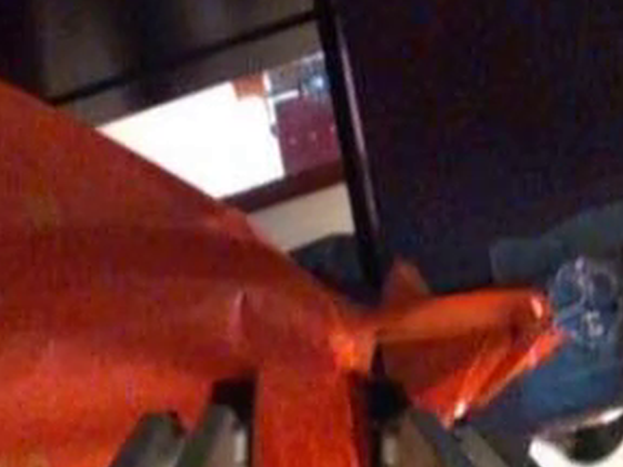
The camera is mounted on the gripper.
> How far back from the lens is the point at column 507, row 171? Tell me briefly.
About 0.272 meters from the camera.
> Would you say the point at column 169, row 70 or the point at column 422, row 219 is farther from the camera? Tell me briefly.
Farther: the point at column 169, row 70
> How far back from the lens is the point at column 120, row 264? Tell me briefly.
Somewhere near 0.240 meters.
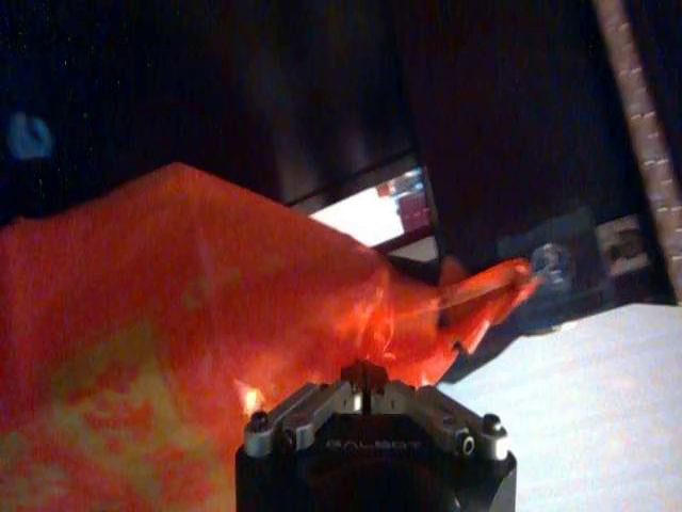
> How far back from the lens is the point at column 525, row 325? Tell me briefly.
About 0.247 meters from the camera.
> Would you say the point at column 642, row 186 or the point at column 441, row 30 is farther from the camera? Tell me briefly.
Farther: the point at column 441, row 30
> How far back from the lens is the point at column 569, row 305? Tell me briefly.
Somewhere near 0.239 meters.
